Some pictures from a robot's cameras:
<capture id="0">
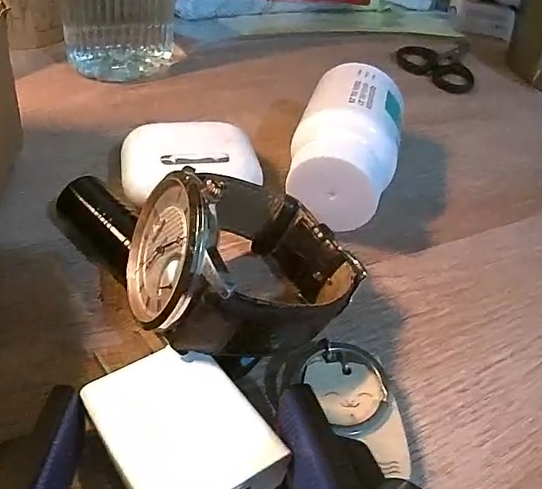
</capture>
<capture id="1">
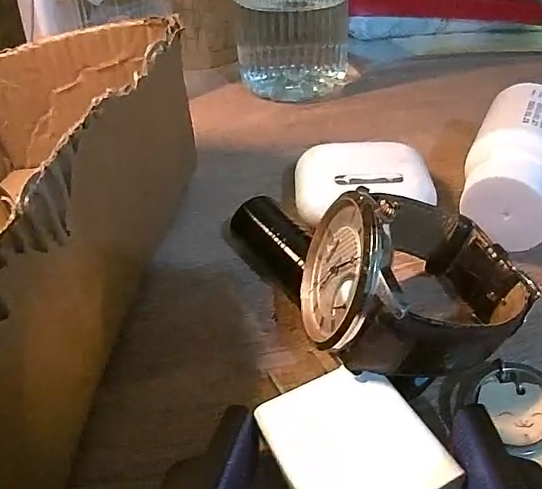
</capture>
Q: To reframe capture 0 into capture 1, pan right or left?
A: left
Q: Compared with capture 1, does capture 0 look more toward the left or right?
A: right
